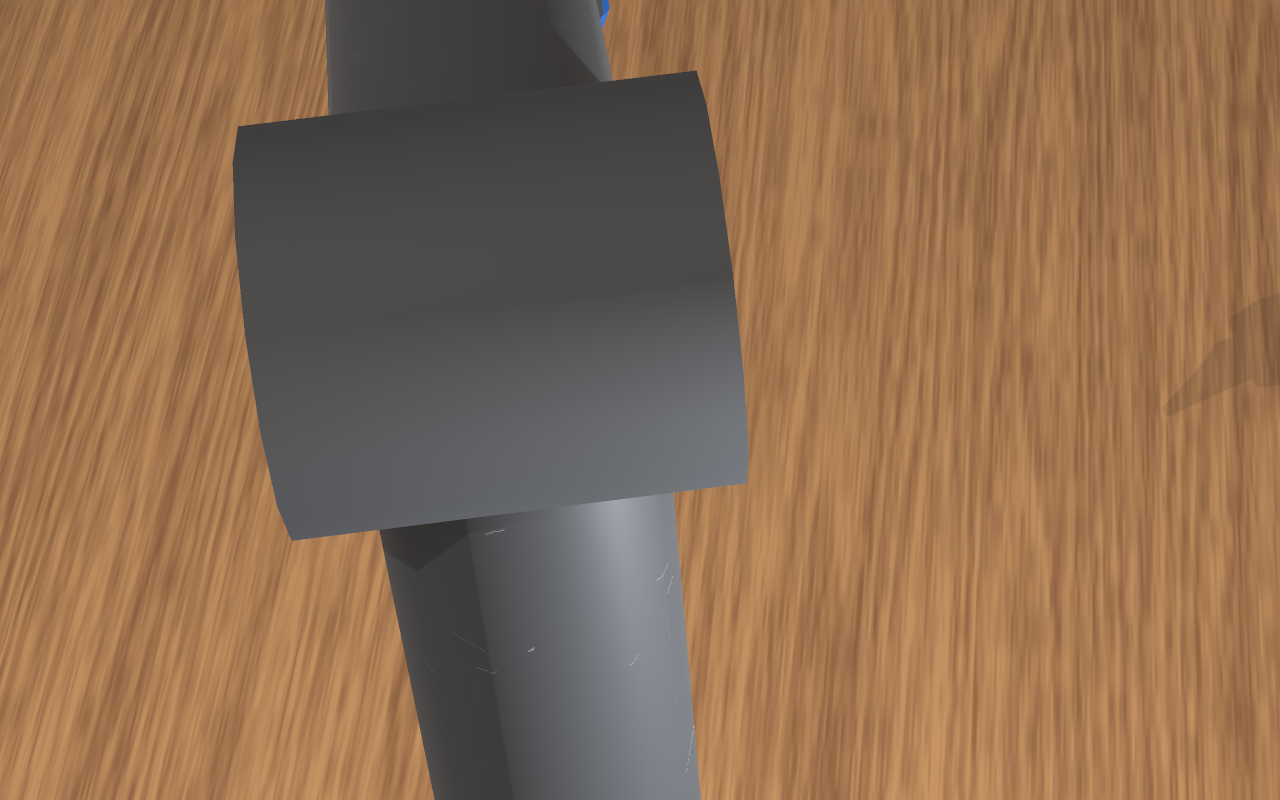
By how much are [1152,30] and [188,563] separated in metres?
0.940

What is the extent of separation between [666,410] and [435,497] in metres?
0.061

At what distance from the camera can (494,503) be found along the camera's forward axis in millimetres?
636

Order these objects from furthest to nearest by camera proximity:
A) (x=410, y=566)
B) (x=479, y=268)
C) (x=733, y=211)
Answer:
1. (x=733, y=211)
2. (x=410, y=566)
3. (x=479, y=268)

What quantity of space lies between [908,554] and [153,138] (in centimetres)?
76.2

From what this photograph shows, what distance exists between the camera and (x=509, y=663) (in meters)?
0.689

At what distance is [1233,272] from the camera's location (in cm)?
208.8

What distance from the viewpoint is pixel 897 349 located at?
2.060m

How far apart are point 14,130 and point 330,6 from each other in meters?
1.574

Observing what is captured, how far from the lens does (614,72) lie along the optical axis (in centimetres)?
225.7

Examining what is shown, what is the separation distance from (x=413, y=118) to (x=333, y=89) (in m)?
0.088

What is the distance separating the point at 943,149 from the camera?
7.164 ft

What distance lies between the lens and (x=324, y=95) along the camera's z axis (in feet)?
7.413

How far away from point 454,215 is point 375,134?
35 mm

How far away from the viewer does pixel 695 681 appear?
1.888 m

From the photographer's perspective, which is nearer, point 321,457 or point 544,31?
point 321,457

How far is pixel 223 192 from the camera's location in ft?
7.211

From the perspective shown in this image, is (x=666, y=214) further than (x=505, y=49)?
No

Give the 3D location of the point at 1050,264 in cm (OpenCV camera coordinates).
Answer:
(33.0, -10.9, 210.3)

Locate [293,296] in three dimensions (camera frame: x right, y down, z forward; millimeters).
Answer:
(-80, -24, 601)

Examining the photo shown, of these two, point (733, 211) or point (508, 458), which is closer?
point (508, 458)

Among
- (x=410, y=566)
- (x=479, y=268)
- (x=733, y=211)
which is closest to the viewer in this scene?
(x=479, y=268)

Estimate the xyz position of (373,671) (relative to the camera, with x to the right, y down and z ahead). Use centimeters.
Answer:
(-19.4, 19.8, 190.7)
